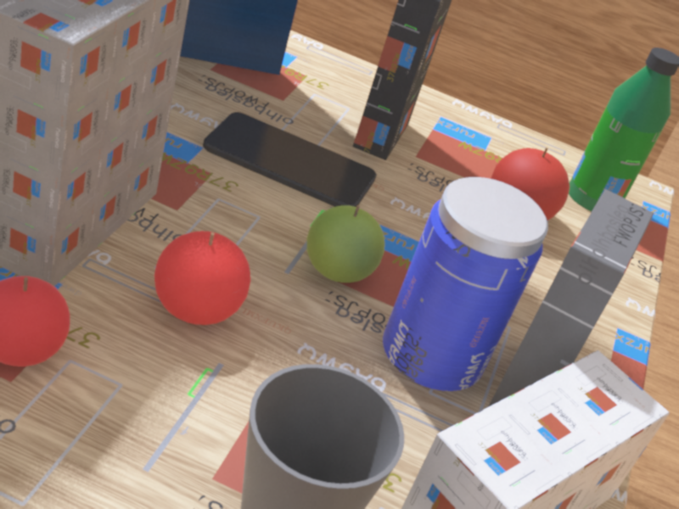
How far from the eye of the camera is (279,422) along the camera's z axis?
0.61 m

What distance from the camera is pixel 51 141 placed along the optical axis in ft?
2.14

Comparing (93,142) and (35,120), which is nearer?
(35,120)

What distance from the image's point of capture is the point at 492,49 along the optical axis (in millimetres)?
1417

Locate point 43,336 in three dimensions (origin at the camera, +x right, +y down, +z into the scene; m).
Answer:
(-0.193, 0.053, 0.641)

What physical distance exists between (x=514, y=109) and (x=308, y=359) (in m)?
0.82

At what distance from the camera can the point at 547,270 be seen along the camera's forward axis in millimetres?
914

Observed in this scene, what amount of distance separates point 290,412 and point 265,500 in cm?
6.5

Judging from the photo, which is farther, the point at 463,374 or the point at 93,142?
the point at 463,374

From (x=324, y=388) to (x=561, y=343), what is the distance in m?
0.19

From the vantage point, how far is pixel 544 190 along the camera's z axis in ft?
3.01

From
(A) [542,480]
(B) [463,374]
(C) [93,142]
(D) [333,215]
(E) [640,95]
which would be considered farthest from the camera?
(E) [640,95]

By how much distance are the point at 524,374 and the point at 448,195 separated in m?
0.14

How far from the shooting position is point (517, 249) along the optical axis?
667mm

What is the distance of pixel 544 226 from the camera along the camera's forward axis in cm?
68.9

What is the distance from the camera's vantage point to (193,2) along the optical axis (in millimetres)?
1002

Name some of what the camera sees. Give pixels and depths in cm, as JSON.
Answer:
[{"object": "bottle", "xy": [625, 131], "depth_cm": 95.6}, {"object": "phone", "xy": [290, 160], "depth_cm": 93.0}]

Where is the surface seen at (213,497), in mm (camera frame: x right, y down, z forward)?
(-80, 155, 627)
